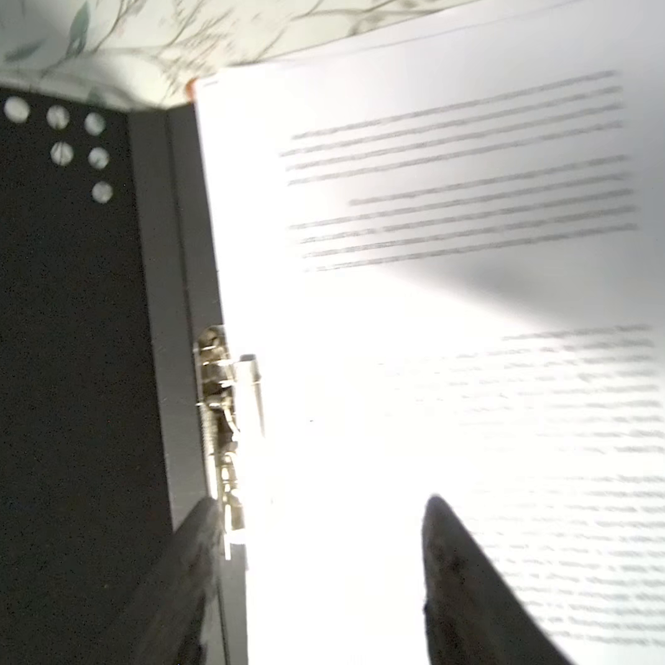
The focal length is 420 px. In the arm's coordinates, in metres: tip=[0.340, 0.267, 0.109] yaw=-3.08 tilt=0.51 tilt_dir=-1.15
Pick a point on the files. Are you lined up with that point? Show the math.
Files: pixel (492, 228)
Where the gripper would land: (361, 403)
Offset right in the image ≈ 0.058 m
Offset up in the image ≈ 0.073 m
Image right, in the arm's axes = (cos(yaw), sin(yaw)) = (cos(-3.08), sin(-3.08)) = (-0.998, -0.062)
Image up, in the arm's axes = (-sin(yaw), cos(yaw)) = (0.062, -0.998)
Move = offset right × image right + offset up × image up = 0.058 × (-0.998, -0.062) + 0.073 × (0.062, -0.998) = (-0.053, -0.076) m
Goal = tip + move = (0.340, 0.267) + (-0.053, -0.076) = (0.287, 0.191) m
Distance to move = √((-0.053)² + (-0.076)²) = 0.093 m
Lined up (within 0.02 m)? 0.093 ≥ 0.02, so no
